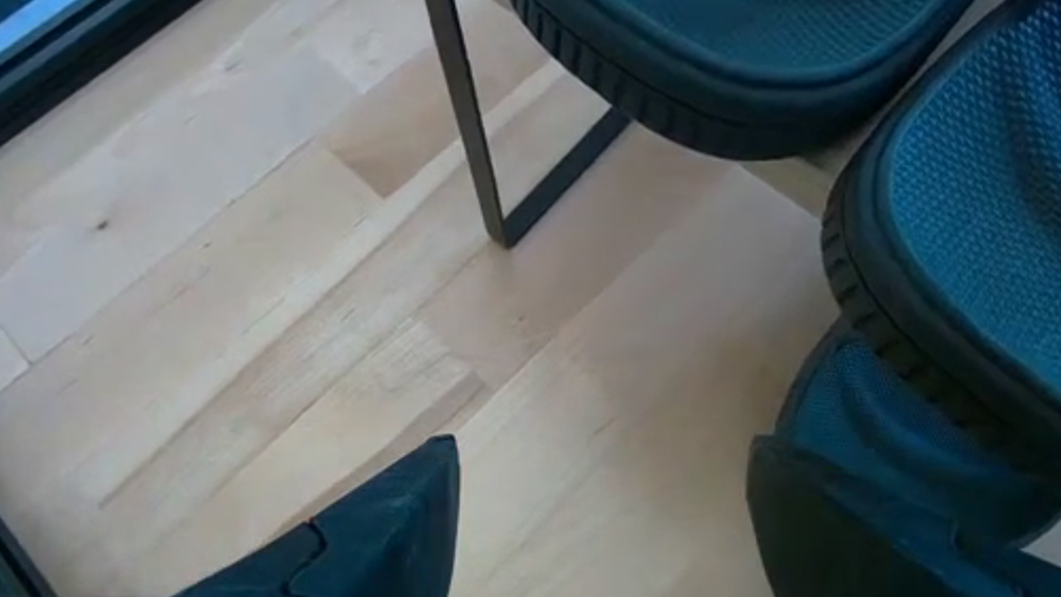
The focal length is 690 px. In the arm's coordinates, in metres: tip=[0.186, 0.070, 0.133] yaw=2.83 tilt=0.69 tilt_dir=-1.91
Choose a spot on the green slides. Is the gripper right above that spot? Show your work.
Green slides: pixel (1028, 212)
Going straight down, the gripper lands at: (546, 534)
Offset right in the picture ≈ 0.058 m
Offset up in the picture ≈ 0.028 m
Picture right, in the arm's axes = (cos(yaw), sin(yaw)) = (cos(2.83), sin(2.83)) = (-0.952, 0.307)
Picture up, in the arm's axes = (-sin(yaw), cos(yaw)) = (-0.307, -0.952)
Move = offset right × picture right + offset up × picture up = 0.058 × (-0.952, 0.307) + 0.028 × (-0.307, -0.952) = (-0.064, -0.009) m
Target = tip + move = (0.186, 0.070) + (-0.064, -0.009) = (0.122, 0.061) m
Distance to move = √((-0.064)² + (-0.009)²) = 0.065 m
Lined up (within 0.02 m)? 0.065 ≥ 0.02, so no
